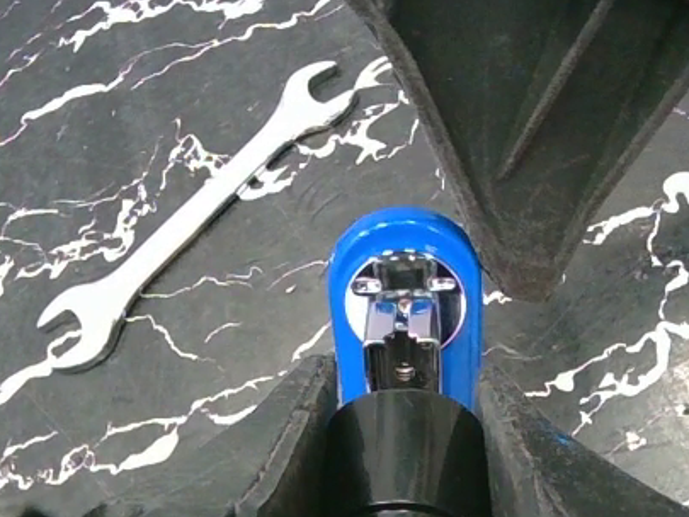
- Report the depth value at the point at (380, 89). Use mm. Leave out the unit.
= 343
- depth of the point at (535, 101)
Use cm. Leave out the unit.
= 14.2
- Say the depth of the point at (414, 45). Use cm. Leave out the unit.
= 13.2
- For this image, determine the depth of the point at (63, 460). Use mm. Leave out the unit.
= 315
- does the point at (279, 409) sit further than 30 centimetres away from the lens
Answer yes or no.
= No
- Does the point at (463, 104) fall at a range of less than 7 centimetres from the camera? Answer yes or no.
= No
